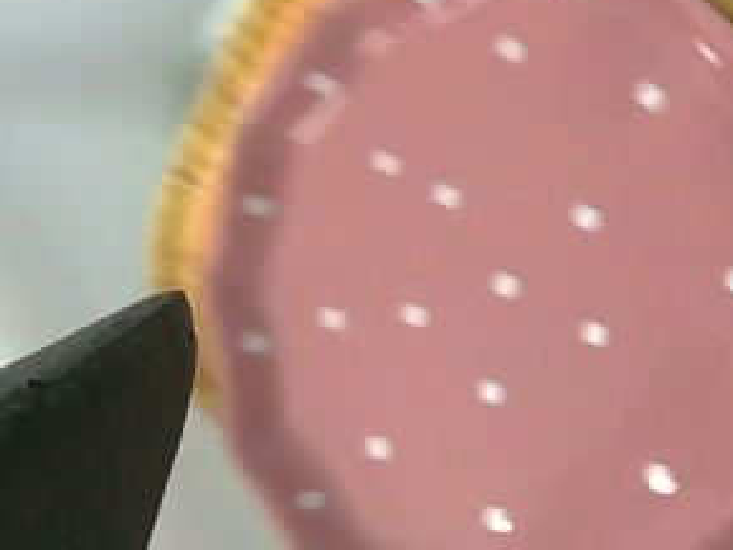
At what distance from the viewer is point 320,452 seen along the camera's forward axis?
1.015ft

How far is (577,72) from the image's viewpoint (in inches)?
9.97

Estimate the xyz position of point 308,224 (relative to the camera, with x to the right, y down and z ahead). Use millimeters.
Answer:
(-17, -16, 312)

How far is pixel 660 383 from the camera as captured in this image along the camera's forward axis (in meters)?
0.24

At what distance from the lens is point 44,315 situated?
34.7 centimetres

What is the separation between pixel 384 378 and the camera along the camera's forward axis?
0.30 metres

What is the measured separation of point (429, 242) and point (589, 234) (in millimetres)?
50

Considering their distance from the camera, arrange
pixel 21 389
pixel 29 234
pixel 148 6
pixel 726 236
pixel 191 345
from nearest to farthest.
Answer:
pixel 21 389 → pixel 191 345 → pixel 726 236 → pixel 29 234 → pixel 148 6

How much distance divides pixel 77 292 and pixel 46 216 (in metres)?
0.04

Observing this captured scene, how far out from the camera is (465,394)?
0.28 metres

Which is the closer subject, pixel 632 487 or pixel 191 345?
pixel 191 345

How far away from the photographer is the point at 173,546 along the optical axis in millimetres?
306

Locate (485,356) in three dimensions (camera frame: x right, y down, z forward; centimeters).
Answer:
(3.3, 2.2, 27.4)

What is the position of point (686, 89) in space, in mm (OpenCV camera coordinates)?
(78, -45, 235)

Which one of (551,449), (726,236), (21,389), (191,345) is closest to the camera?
(21,389)

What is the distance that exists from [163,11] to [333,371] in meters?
0.20

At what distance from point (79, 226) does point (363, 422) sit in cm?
14.8

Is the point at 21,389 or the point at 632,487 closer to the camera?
the point at 21,389

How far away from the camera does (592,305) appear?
254mm

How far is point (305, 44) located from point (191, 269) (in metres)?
0.09

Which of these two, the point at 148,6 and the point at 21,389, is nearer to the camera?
the point at 21,389

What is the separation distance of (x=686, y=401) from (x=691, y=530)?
0.03 metres

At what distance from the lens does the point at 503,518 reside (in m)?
0.27
